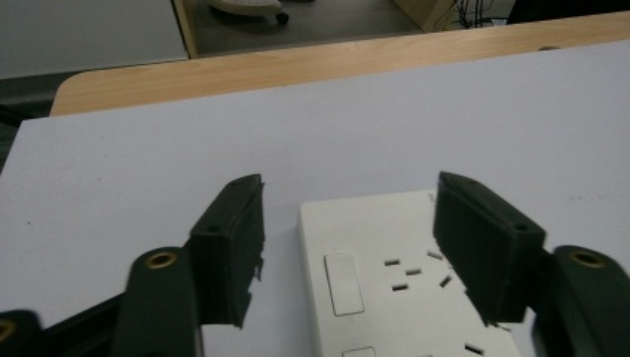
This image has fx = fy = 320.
**Question:** Quick one: depth of pixel (x=581, y=130)? Roughly is fine.
**Answer:** 11 in

**Question:** Let me know the depth of pixel (x=421, y=203). Roughly is fine.
**Answer:** 7 in

**Question:** How far does pixel (x=473, y=204) lie from the point of view of this shot? Roughly is fine.
**Answer:** 3 in

**Question:** Between pixel (x=453, y=246) and pixel (x=122, y=223), which is at greater depth?
**Answer:** pixel (x=122, y=223)

**Question:** Estimate depth: pixel (x=113, y=264). Roughly is fine.
**Answer:** 7 in

**Question:** Estimate the camera's range to pixel (x=36, y=250). Roughly is fine.
**Answer:** 7 in

**Question:** how far pixel (x=473, y=204) from pixel (x=122, y=223)
Roughly is fine.
**Answer:** 8 in

